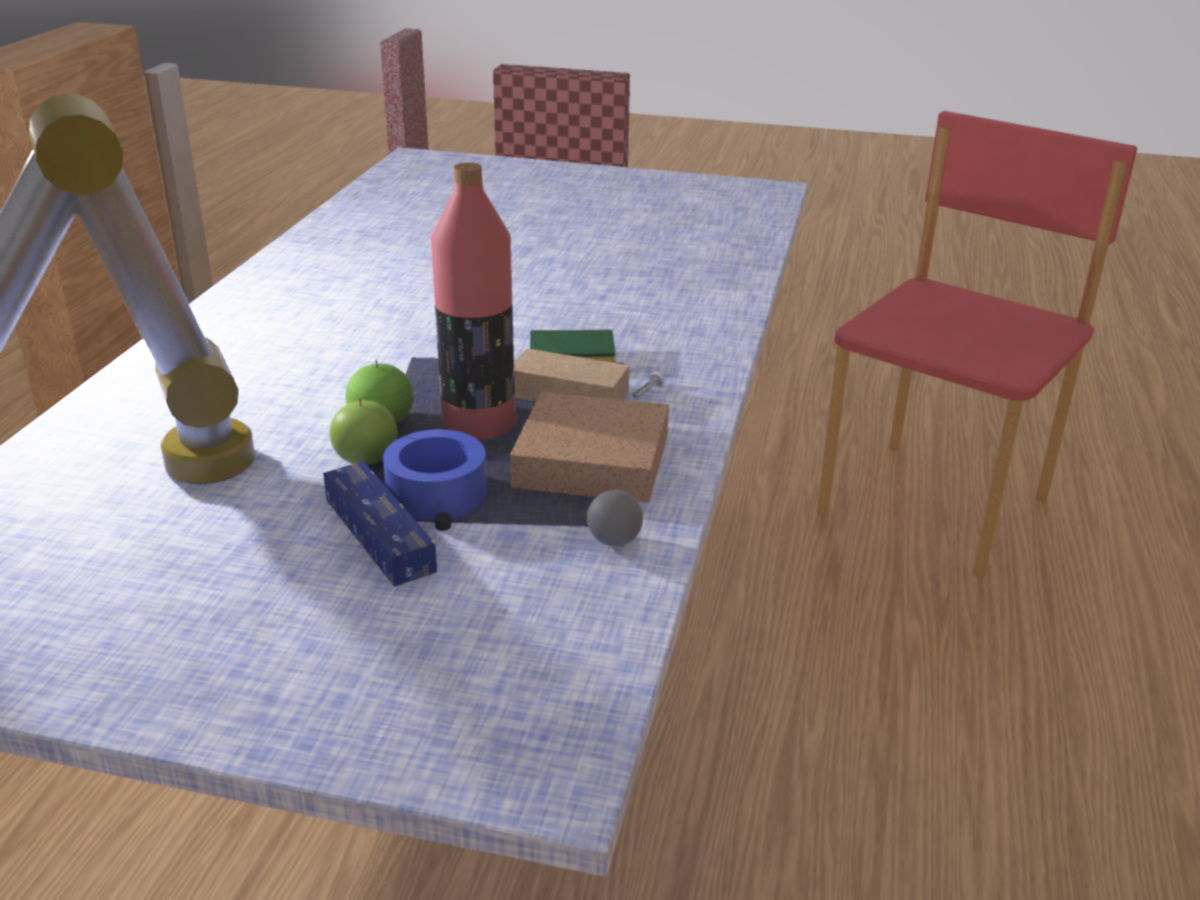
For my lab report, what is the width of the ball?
Looks like 0.2 feet.
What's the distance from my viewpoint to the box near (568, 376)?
I'd estimate 4.8 feet.
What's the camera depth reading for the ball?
Its depth is about 3.9 feet.
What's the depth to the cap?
Close to 4.1 feet.
